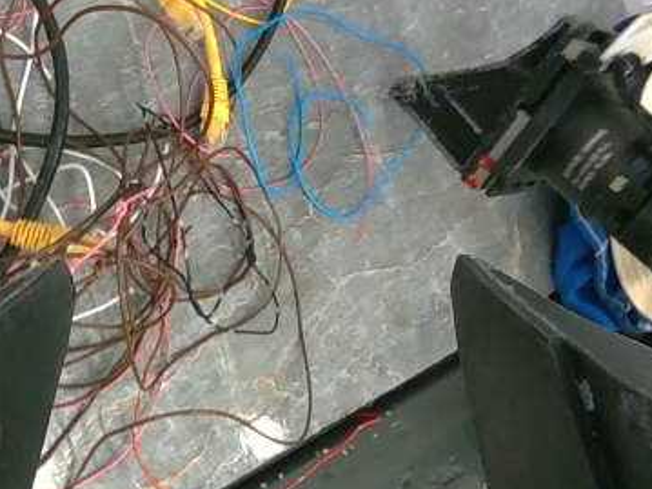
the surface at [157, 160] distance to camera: 332 mm
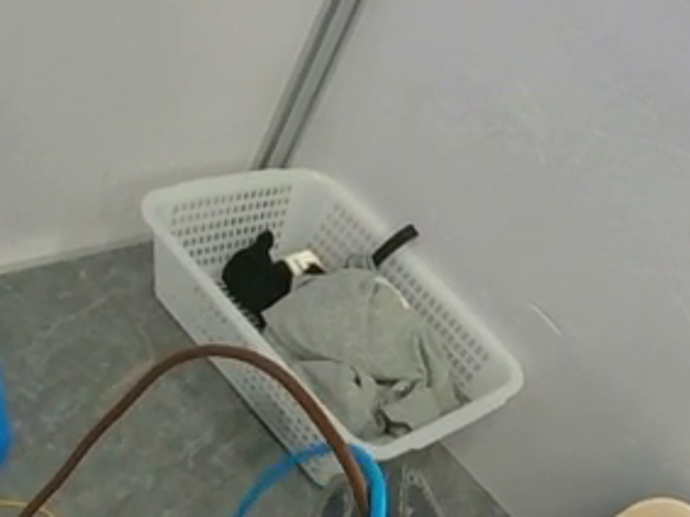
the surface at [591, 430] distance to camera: 916 mm
